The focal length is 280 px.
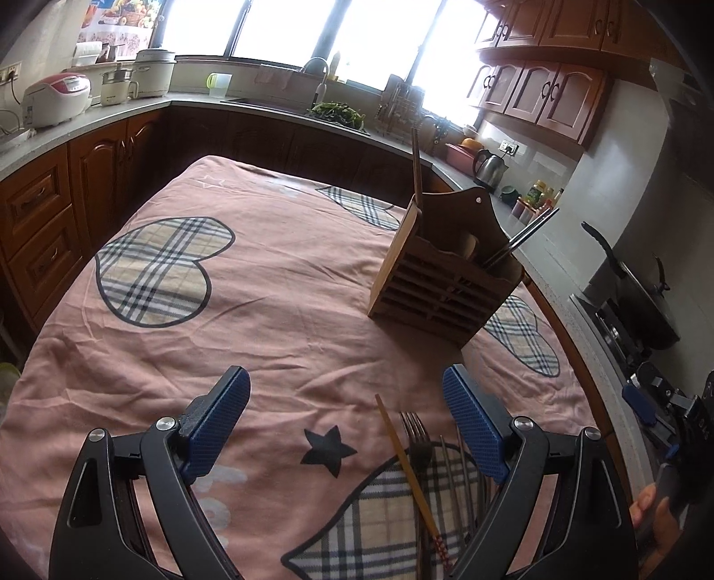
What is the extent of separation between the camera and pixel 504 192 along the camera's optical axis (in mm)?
1293

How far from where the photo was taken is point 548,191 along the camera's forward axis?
1.05 m

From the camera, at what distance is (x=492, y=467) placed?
62mm

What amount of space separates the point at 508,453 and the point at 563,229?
3.660 feet

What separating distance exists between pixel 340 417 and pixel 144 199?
151.1 centimetres

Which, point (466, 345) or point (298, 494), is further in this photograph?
point (466, 345)

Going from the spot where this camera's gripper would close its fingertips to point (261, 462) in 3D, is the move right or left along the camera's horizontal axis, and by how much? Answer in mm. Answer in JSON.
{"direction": "left", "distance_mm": 60}

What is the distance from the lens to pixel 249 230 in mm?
378

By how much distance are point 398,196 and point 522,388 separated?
126.7 centimetres

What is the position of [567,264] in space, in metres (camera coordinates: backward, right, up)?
(-0.754, 0.815, 0.102)

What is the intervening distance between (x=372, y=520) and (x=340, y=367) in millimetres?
148

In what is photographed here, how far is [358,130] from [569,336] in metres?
1.38

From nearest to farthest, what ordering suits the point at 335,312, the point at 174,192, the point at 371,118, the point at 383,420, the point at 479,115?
the point at 383,420 → the point at 335,312 → the point at 174,192 → the point at 371,118 → the point at 479,115

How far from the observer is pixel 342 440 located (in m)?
0.20

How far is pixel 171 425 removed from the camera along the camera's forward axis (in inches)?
2.58

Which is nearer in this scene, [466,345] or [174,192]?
[466,345]

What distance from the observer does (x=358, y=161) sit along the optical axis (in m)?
1.28

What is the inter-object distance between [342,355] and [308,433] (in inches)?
3.66

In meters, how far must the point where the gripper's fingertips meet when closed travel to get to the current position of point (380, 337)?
0.18

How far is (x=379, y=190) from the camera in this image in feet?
4.53

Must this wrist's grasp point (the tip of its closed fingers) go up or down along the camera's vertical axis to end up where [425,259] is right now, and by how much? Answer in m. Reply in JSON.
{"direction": "up", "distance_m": 0.069}

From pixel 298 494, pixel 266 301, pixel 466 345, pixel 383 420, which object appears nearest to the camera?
pixel 298 494

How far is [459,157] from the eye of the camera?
1504mm

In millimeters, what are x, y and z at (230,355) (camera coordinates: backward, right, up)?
(-224, -99, -55)

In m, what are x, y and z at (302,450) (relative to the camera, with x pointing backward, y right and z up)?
(-0.186, -0.031, -0.121)

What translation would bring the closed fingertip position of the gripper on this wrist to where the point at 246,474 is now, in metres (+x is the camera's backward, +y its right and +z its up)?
(-0.027, -0.069, -0.096)
